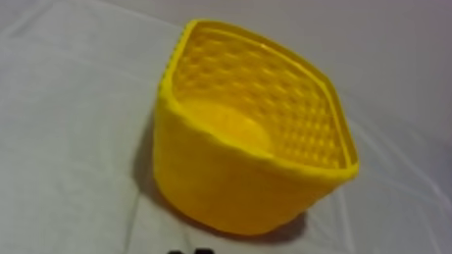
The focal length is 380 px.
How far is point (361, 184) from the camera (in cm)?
46.1
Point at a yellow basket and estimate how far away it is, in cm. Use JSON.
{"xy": [254, 152], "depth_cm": 24.4}
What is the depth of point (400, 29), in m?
0.56
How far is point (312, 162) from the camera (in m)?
0.35
